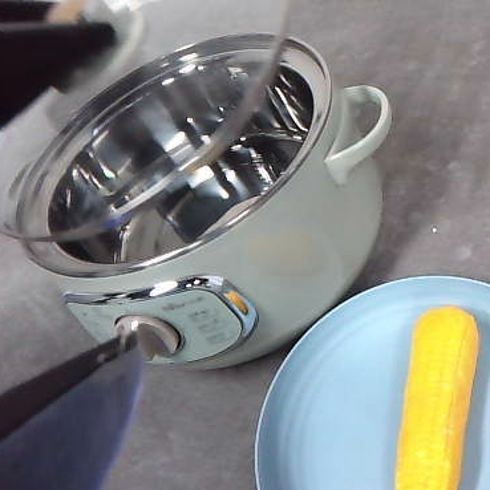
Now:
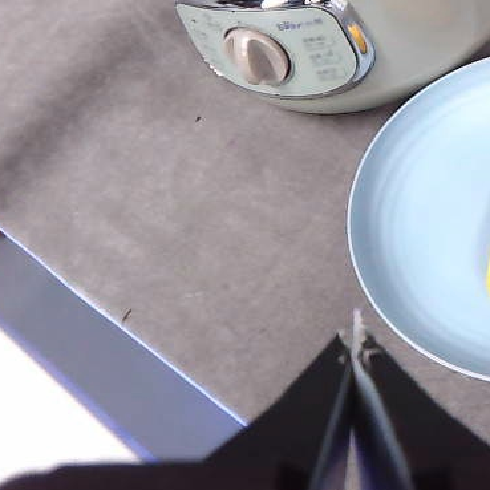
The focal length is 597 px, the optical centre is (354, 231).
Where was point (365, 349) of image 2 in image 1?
on the gripper
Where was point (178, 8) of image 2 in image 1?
[70, 305]
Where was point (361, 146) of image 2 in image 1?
[261, 391]
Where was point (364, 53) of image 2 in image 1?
[246, 313]
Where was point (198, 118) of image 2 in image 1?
hidden
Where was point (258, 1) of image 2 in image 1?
[144, 292]
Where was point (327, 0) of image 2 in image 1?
[206, 281]
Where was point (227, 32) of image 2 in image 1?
[117, 320]
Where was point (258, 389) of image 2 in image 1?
out of view
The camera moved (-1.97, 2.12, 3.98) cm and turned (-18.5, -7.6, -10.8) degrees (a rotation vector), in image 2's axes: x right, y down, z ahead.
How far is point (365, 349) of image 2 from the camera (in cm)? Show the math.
Match in image 1: it moves with the camera, so can't triangulate
Estimated depth ≈ 11.9 cm
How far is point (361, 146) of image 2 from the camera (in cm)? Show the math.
Match in image 1: (261, 391)
Lens distortion: small
With the camera's turn undone = (261, 391) rotated by (18.5, 7.6, 10.8) degrees = (333, 183)
Parallax in y = 183 - 146 = 37 px
Pixels from centre = 183 - 231 = -48 px
Depth = (focal length × move down - pixels from centre × move ahead) / parallax = (597 × 2.12 - (-48) × 3.98) / 37 = (1265.64 - (-191.04)) / 37 = 1456.68 / 37 = 39.4 cm
